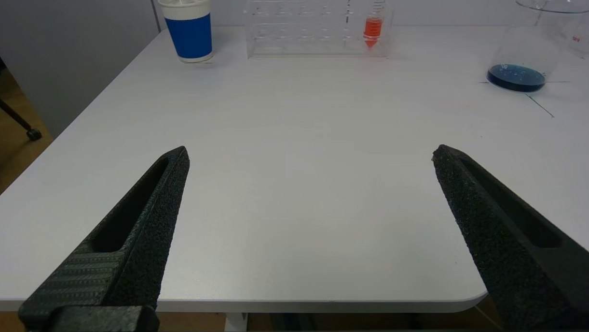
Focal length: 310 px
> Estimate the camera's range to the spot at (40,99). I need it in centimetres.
I'd estimate 85.0 centimetres.
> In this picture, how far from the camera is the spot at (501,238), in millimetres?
The camera is 82 millimetres from the spot at (501,238).
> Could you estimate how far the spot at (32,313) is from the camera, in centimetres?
The spot at (32,313) sits about 6.0 centimetres away.
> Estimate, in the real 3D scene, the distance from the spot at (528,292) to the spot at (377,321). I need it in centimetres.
Close to 17.1 centimetres.
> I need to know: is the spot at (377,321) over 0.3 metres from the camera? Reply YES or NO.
NO
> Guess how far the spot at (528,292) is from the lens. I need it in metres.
I'd say 0.072 metres.
